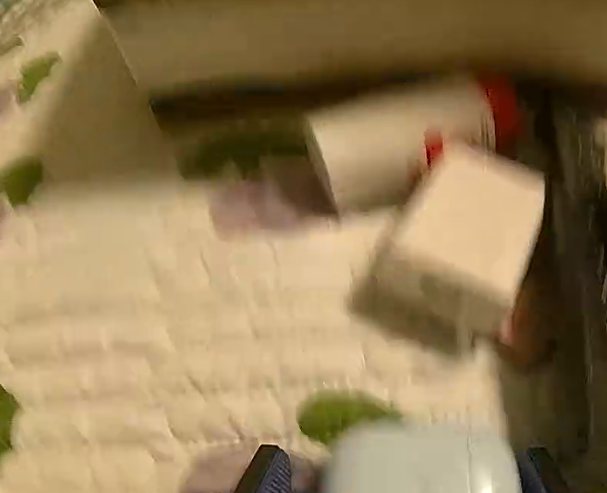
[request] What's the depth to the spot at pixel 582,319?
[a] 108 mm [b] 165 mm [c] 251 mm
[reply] a
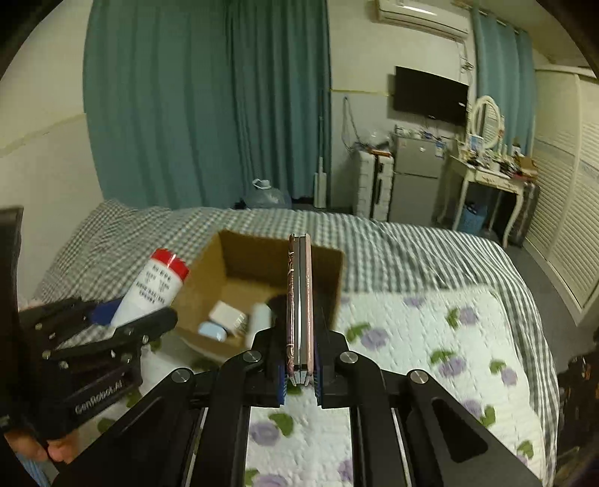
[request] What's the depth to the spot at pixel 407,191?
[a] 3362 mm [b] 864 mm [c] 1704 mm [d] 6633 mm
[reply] c
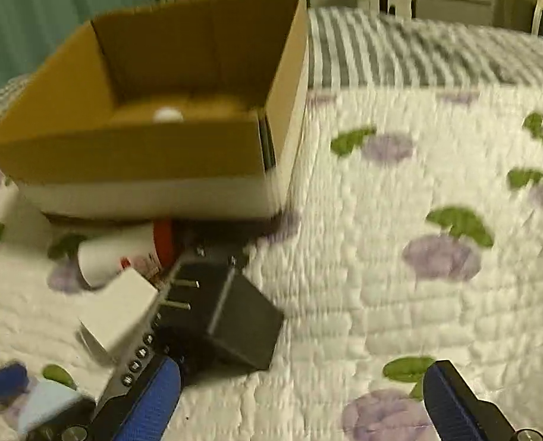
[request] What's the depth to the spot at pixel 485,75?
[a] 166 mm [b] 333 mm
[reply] b
